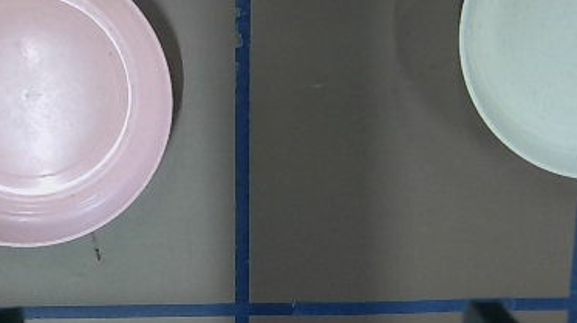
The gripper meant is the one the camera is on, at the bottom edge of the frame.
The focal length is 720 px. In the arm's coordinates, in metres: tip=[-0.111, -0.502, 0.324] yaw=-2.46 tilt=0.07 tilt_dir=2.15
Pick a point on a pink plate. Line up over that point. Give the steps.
Pink plate: at (17, 96)
Where the gripper would land: (205, 61)
Offset right in the picture ≈ -0.130 m
Offset up in the picture ≈ -0.023 m
Picture right, in the arm's axes = (cos(yaw), sin(yaw)) = (cos(-2.46), sin(-2.46)) = (-0.777, -0.630)
Picture up, in the arm's axes = (-sin(yaw), cos(yaw)) = (0.630, -0.777)
Move = offset right × picture right + offset up × picture up = -0.130 × (-0.777, -0.630) + (-0.023) × (0.630, -0.777) = (0.087, 0.100) m
Target = tip + move = (-0.111, -0.502) + (0.087, 0.100) = (-0.024, -0.402) m
Distance to move = √(0.087² + 0.100²) = 0.133 m
Lined up before moving (within 0.02 m)? 0.133 ≥ 0.02, so no
